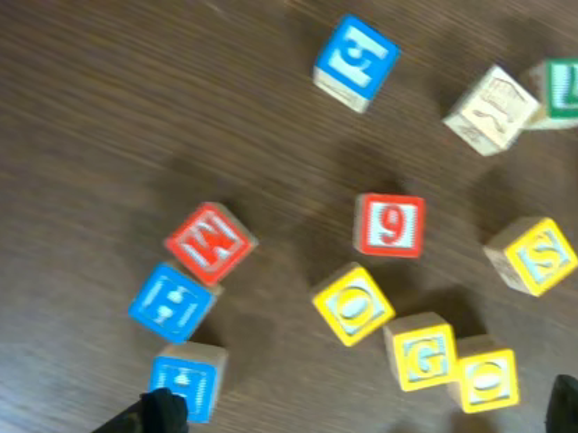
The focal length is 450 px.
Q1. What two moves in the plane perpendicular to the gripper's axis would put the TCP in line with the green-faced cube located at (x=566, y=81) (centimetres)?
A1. Move the gripper 11.0 centimetres right and 4.9 centimetres up.

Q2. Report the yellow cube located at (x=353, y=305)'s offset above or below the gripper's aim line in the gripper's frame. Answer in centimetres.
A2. The gripper's vertical error to the yellow cube located at (x=353, y=305), expressed in its own frame, is 5.2 centimetres down.

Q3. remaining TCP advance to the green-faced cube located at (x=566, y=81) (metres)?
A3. 0.173 metres ahead.

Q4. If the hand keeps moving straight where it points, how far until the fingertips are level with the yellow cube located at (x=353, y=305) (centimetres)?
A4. Close to 12.1 centimetres.

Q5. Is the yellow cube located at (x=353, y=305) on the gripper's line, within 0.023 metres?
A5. No.

